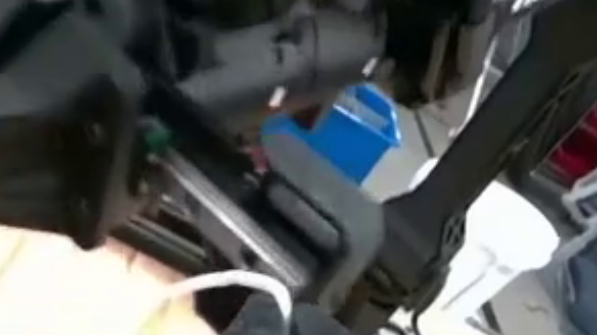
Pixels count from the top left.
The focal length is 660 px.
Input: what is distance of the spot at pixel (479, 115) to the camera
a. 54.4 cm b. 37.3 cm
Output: a. 54.4 cm
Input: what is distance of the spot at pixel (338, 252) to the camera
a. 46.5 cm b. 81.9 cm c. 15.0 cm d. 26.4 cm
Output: c. 15.0 cm
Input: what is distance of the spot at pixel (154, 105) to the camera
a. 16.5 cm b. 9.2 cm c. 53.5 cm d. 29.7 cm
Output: a. 16.5 cm
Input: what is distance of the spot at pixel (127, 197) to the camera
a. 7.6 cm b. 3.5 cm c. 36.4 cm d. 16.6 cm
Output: d. 16.6 cm
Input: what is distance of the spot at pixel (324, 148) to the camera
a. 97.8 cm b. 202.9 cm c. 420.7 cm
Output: b. 202.9 cm
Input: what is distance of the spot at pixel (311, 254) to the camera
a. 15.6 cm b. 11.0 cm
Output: a. 15.6 cm
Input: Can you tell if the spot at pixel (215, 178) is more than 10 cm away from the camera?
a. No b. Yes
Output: b. Yes
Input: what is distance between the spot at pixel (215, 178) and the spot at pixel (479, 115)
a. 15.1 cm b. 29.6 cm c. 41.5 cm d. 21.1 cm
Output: c. 41.5 cm
